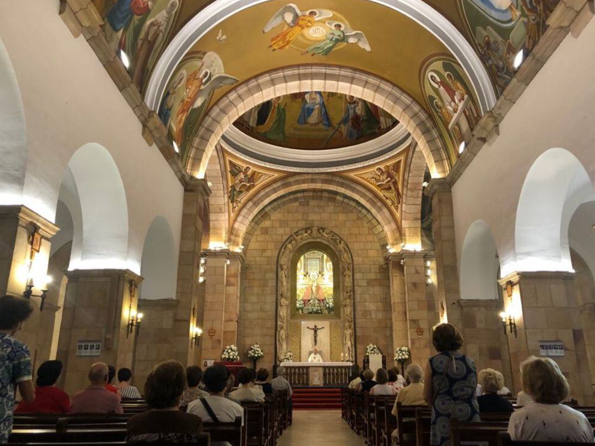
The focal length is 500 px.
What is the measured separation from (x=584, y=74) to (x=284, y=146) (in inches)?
529

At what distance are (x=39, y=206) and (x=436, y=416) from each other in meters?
4.70

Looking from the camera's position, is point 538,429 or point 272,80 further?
point 272,80

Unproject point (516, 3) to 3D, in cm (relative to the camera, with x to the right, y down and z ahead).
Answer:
(331, -331, 752)

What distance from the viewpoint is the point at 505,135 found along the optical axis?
8.73 metres

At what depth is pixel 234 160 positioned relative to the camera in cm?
1767

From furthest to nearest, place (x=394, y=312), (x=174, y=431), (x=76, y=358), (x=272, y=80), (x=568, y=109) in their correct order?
(x=394, y=312) > (x=272, y=80) > (x=76, y=358) > (x=568, y=109) > (x=174, y=431)

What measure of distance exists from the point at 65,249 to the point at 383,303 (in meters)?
11.6

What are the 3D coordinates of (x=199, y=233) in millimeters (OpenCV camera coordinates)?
(-2304, 247, 11784)

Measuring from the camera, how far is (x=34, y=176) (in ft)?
18.2

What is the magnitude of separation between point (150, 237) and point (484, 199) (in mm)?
6934

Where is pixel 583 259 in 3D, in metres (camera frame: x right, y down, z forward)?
(7.34, 0.94, 12.79)

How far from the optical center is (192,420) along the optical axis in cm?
265

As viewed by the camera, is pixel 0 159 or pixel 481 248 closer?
pixel 0 159

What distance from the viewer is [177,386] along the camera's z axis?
2.78 metres

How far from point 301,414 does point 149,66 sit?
9.57 meters

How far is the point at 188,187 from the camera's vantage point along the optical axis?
11.7 meters

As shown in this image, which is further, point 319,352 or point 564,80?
point 319,352

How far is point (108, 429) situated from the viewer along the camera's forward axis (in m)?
3.28

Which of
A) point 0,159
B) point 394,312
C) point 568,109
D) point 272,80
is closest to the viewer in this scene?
point 0,159

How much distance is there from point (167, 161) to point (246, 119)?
8005mm

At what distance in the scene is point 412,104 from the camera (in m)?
12.3

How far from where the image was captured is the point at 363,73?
1261 cm
